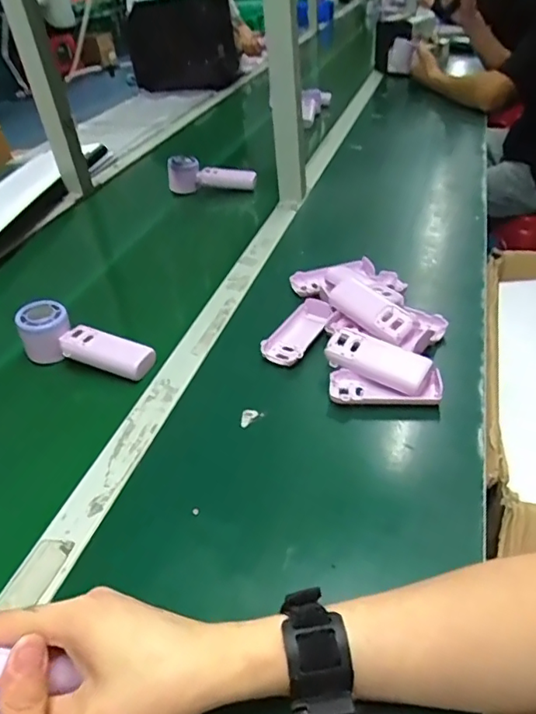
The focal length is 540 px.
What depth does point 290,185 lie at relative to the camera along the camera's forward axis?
2.967ft

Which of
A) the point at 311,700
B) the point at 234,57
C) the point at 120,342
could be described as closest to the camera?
the point at 311,700

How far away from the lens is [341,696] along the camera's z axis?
11.53 inches

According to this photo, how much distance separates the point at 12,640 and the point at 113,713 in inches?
2.62

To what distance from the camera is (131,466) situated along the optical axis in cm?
49.3

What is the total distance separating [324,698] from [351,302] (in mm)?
401

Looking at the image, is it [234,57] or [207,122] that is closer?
[207,122]

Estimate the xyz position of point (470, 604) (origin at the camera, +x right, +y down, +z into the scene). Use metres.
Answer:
(0.114, 0.140, 0.305)

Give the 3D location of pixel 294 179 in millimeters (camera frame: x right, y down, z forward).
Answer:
(43, -295, 896)

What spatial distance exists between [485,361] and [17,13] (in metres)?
0.877

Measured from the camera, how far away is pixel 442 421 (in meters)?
0.515

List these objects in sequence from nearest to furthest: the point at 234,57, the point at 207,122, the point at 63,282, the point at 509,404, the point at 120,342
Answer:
1. the point at 120,342
2. the point at 509,404
3. the point at 63,282
4. the point at 207,122
5. the point at 234,57

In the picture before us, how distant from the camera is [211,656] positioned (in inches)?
11.33

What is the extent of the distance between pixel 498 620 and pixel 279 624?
0.397 ft

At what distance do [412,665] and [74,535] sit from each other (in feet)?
0.914

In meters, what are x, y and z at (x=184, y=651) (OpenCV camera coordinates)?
(-0.044, 0.157, 0.287)

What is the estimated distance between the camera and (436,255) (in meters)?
0.729

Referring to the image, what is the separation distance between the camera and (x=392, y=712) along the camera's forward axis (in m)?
0.307

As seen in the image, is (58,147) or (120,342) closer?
(120,342)

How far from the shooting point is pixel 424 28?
5.676 feet

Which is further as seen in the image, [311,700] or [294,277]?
[294,277]

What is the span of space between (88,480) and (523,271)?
0.621 metres

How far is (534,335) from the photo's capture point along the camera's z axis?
0.800 m
